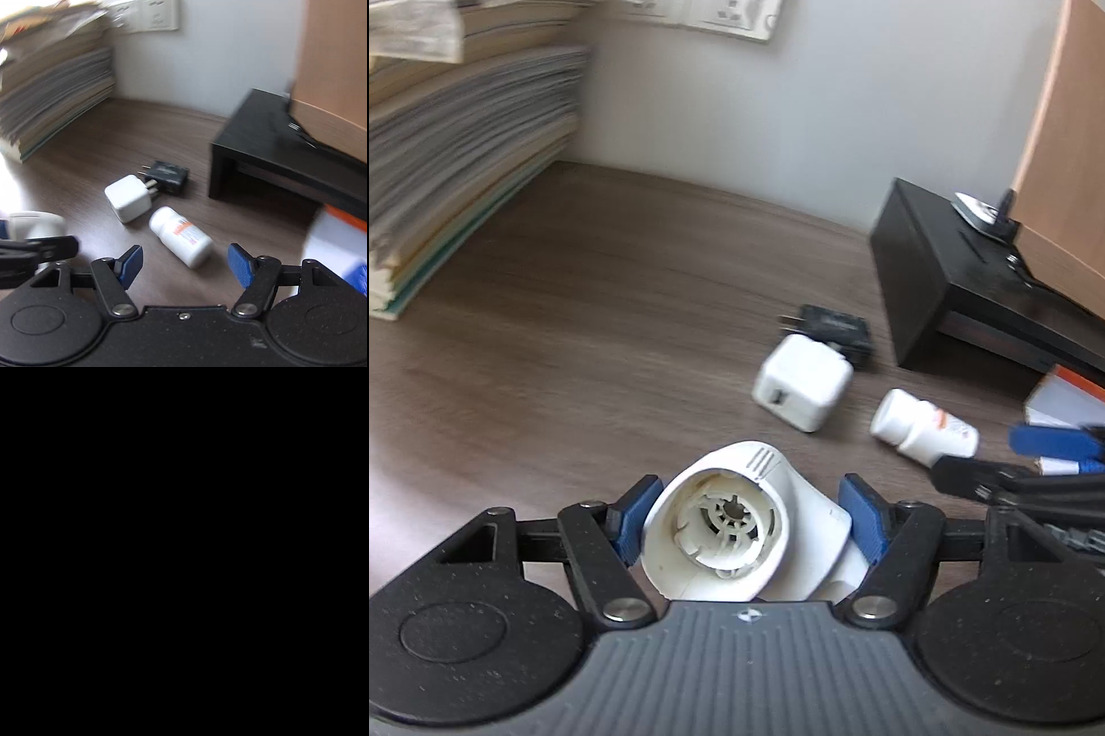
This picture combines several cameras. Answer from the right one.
Of the white plug-in vaporizer near 737,522 and the spot at 645,152, the camera is farther from the spot at 645,152.
In the real scene, the white plug-in vaporizer near 737,522 and the spot at 958,207 are separated by 14.0 inches, point to point.
The vector from the spot at 977,323 to the spot at 779,507 has a length of 11.3 inches.
The spot at 977,323 sits deeper in the scene than the spot at 839,516, by 7.5 inches.
